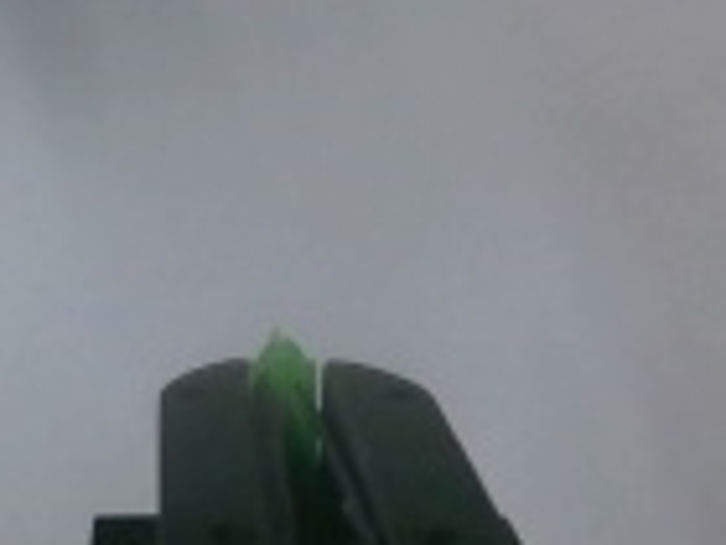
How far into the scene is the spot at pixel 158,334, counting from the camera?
22.4cm

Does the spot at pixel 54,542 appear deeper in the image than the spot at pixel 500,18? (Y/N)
N

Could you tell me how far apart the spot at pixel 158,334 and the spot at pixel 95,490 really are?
3.6cm

